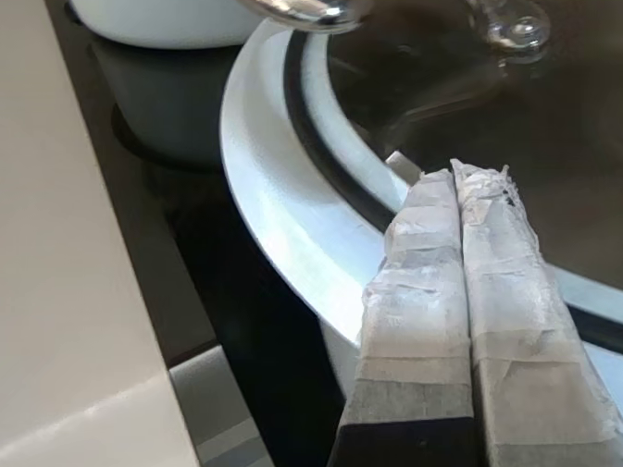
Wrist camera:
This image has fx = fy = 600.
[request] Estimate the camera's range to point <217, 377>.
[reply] 260 millimetres.
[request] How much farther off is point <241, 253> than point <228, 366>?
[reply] by 52 millimetres
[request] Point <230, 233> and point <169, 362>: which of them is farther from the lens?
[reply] It's point <230, 233>.
